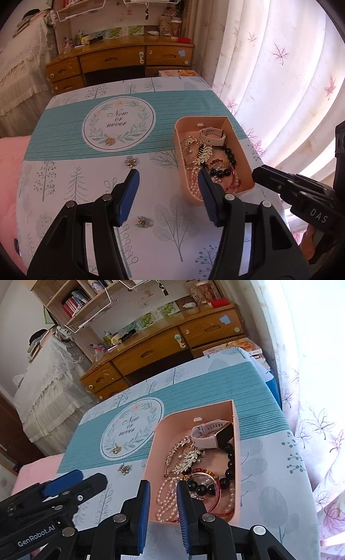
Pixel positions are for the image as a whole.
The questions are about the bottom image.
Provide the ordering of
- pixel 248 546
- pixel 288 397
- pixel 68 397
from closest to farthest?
pixel 248 546 → pixel 288 397 → pixel 68 397

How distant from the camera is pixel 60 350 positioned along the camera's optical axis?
1.073 meters

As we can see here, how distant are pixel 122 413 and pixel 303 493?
0.468 m

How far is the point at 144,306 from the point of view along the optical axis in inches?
45.71

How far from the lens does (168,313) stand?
1.196 metres

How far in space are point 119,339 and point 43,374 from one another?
0.774 metres

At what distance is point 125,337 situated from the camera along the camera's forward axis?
124.6 centimetres

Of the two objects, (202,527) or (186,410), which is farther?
(186,410)

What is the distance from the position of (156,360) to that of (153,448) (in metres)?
0.835

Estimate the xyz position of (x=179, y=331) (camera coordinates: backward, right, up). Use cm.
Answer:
(-82.7, 4.2, 48.7)

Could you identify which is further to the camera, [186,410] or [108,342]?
[108,342]

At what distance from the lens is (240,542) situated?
0.058 m

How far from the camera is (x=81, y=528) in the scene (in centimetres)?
25.1

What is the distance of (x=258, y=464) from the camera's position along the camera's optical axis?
0.649 ft

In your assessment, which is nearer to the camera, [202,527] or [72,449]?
[202,527]

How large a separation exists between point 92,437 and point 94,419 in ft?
0.382

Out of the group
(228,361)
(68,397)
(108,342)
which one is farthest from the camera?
(108,342)

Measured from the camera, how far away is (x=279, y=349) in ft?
1.338

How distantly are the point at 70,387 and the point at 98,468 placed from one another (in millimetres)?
1103

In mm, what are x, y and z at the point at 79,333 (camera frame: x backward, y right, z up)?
(-1153, -772, 782)

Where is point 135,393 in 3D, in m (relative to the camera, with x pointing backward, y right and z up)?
(-0.529, -0.118, 0.086)

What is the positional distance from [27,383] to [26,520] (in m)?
2.028

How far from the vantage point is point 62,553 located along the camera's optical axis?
4.1 cm
